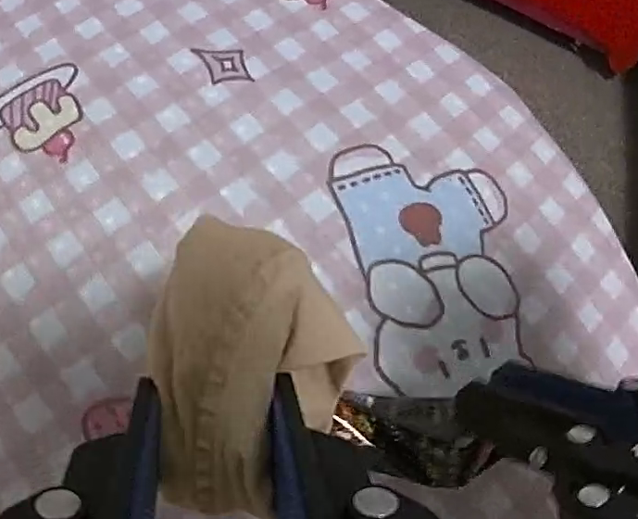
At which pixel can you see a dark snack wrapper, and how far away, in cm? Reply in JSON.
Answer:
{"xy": [409, 439], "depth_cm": 18.9}

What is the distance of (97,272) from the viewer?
0.215 metres

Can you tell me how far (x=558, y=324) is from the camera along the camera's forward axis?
249 millimetres

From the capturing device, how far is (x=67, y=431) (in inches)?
7.53

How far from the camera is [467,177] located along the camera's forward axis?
26.5 cm

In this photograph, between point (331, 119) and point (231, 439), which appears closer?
point (231, 439)

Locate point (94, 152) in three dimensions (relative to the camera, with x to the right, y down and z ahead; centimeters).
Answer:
(-9.7, -4.7, 23.2)

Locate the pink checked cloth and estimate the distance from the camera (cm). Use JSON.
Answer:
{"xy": [19, 208], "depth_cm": 21.6}

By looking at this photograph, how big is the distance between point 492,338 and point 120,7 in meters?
0.242

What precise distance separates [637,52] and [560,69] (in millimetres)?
223

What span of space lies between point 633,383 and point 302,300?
0.386 ft

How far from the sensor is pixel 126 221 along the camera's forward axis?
0.736 feet

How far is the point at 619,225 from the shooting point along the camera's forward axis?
1.186 m

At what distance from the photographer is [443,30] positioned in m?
1.277

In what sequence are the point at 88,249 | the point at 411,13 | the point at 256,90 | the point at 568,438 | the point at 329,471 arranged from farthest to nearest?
1. the point at 411,13
2. the point at 256,90
3. the point at 88,249
4. the point at 568,438
5. the point at 329,471

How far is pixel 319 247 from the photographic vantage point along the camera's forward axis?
0.779 ft

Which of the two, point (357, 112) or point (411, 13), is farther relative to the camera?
point (411, 13)

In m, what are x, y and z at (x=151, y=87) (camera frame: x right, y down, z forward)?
(-0.076, -0.081, 0.249)

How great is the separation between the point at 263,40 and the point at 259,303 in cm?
19.6

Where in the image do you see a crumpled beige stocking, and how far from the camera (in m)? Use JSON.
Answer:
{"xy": [233, 319], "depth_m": 0.114}
